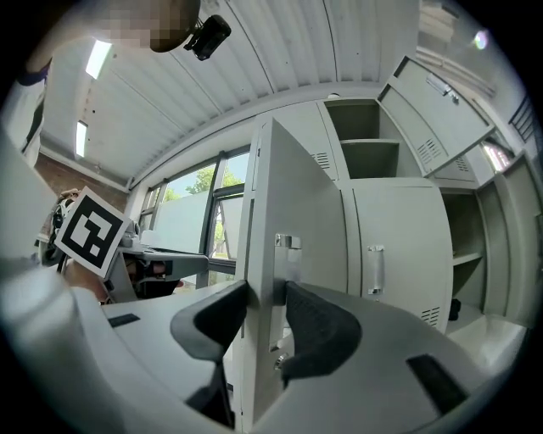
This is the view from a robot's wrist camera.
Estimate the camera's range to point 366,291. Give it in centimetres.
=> Around 22.1 centimetres.
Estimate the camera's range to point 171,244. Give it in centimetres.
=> Around 160.2 centimetres.
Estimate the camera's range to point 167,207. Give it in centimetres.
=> Around 188.7 centimetres.
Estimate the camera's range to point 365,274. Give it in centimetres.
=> Around 23.4 centimetres.
